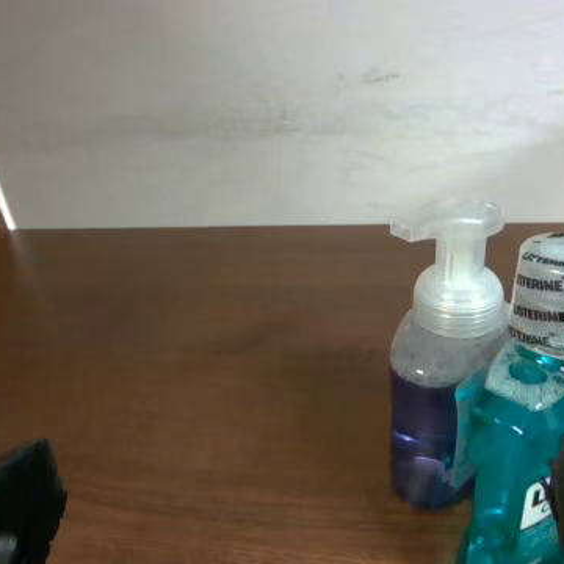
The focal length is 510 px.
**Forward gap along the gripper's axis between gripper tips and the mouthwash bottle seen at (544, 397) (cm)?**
I'd say 5.9 cm.

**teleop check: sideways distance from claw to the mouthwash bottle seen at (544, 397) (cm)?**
About 7.6 cm right.

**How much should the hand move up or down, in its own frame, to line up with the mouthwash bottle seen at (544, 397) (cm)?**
You'd move 3.2 cm down.

